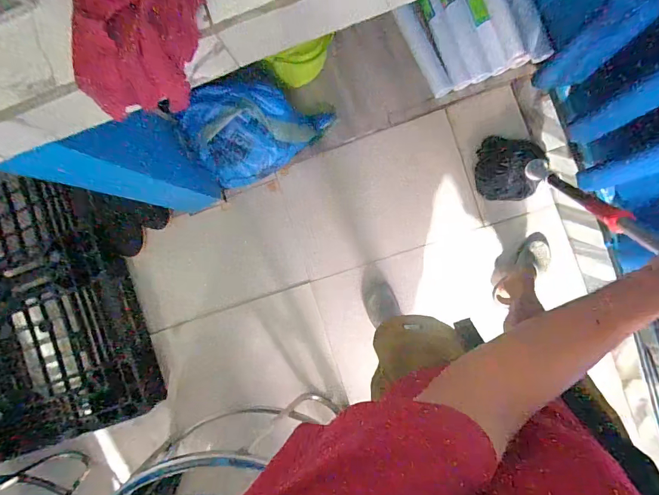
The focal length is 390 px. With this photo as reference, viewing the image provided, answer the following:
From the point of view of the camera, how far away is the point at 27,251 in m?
1.216

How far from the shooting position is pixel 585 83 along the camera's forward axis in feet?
3.576

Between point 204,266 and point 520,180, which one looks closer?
point 520,180

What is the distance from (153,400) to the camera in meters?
1.321

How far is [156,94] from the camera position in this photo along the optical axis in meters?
0.537

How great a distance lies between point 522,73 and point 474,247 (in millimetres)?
568

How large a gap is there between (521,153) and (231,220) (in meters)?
0.990

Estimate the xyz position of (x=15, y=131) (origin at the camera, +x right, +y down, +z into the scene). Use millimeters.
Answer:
(-552, -204, 679)

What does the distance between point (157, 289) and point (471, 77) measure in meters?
1.258

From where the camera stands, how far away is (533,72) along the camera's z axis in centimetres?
121.6

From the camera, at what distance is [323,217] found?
54.08 inches

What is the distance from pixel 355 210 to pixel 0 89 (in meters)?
0.969

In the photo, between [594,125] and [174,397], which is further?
[174,397]

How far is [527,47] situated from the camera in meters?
1.188

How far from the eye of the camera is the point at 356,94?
1297 millimetres

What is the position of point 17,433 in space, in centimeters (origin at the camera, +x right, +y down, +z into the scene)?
(-96.5, 57.5, 119.7)

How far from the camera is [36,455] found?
120.0 cm

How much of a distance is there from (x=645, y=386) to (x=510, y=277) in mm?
553

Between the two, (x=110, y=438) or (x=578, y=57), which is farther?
(x=110, y=438)

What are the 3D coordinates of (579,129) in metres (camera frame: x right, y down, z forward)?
(0.748, -0.352, 1.156)

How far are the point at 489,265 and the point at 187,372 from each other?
1088 mm
